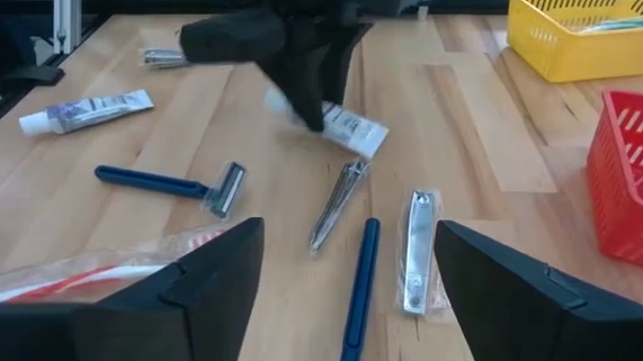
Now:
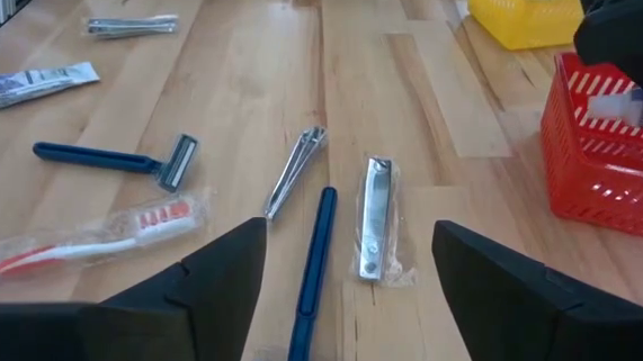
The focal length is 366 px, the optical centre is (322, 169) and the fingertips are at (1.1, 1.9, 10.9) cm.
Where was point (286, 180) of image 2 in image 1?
[331, 210]
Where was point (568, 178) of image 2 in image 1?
[619, 217]
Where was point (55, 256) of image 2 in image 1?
[115, 276]
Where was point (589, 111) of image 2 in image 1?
[640, 149]
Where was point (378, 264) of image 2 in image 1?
[422, 299]
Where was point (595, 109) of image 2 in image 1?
out of view
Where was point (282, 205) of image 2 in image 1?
[327, 235]
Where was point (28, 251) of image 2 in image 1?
[92, 269]
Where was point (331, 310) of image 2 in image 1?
[376, 344]
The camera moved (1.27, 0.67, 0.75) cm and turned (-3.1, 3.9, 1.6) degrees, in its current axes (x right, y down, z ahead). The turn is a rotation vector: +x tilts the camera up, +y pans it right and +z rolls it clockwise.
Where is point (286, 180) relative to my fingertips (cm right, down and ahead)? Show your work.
Same point in image 1: (331, 210)
Lens distortion: small
Without the rotation = (331, 210) rotated by (3.1, -3.9, -1.6) degrees = (307, 190)
Parallax in x = 307 - 286 = 21 px
Pixels from centre = 307 - 322 = -15 px
Depth = (focal length * move right - pixels from centre * move ahead) / parallax = (366 * 1.27 - (-15) * 0.75) / 21 = (464.82 - (-11.25)) / 21 = 476.07 / 21 = 22.7 cm
Right of the camera = (x - centre x) * depth / focal length = (286 - 322) * 22.7 / 366 = -2.2 cm
Down from the camera = (y - centre y) * depth / focal length = (180 - 169) * 22.7 / 366 = 0.7 cm
From the fingertips = (right, down, depth) - fingertips = (-2.2, 0.7, 22.7) - (1.1, 1.9, 10.9) = (-3.3, -1.2, 11.8) cm
Would the fingertips close on that exact spot? no
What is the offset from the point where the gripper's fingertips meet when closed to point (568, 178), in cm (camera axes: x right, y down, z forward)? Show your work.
Same point in image 1: (619, 217)
Lens distortion: small, but there's too little parallax to triangulate reliably
Estimated depth ~ 20.7 cm
Right of the camera ~ 14.1 cm
Down from the camera ~ 0.5 cm
From the fingertips = (right, down, depth) - fingertips = (14.1, 0.5, 20.7) - (1.1, 1.9, 10.9) = (13.0, -1.4, 9.8) cm
Would the fingertips close on that exact spot? no
